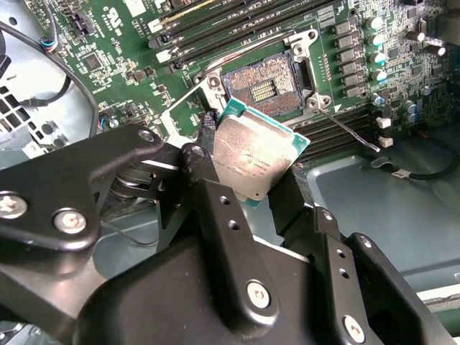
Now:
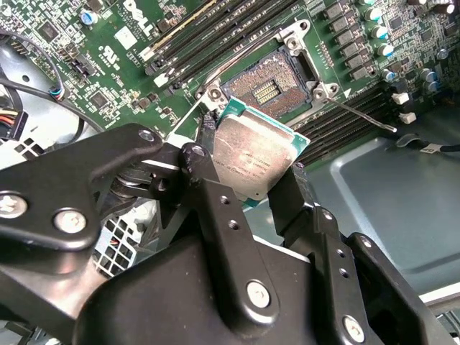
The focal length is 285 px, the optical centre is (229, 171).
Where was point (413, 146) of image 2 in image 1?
[385, 169]
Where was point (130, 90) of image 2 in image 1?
[128, 59]
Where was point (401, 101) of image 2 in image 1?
[383, 126]
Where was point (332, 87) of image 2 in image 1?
[325, 99]
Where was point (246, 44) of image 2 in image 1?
[254, 40]
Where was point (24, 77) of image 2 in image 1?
[11, 19]
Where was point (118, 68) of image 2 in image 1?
[119, 34]
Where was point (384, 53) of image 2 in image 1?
[378, 78]
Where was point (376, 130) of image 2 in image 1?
[355, 148]
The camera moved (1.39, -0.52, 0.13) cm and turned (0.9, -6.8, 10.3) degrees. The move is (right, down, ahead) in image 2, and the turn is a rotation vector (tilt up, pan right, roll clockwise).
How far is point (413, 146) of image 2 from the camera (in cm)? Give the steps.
Match in image 1: (385, 169)
Lens distortion: small
Corrected for the turn = (385, 169) rotated by (-0.9, 6.8, -10.3) degrees = (429, 140)
Disparity in x = 429 − 413 = 16 px
Pixels from centre = 429 − 229 = 200 px
Depth = (focal length × move right − pixels from centre × move ahead) / disparity = (285 × 1.39 − 200 × 0.13) / 16 = (396.15 − 26) / 16 = 370.15 / 16 = 23.1 cm
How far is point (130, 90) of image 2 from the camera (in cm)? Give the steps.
Match in image 1: (128, 59)
Lens distortion: small
Corrected for the turn = (128, 59) rotated by (-0.9, 6.8, -10.3) degrees = (148, 84)
Disparity in x = 148 − 130 = 18 px
Pixels from centre = 148 − 229 = -81 px
Depth = (focal length × move right − pixels from centre × move ahead) / disparity = (285 × 1.39 − (-81) × 0.13) / 18 = (396.15 − (-10.53)) / 18 = 406.68 / 18 = 22.6 cm
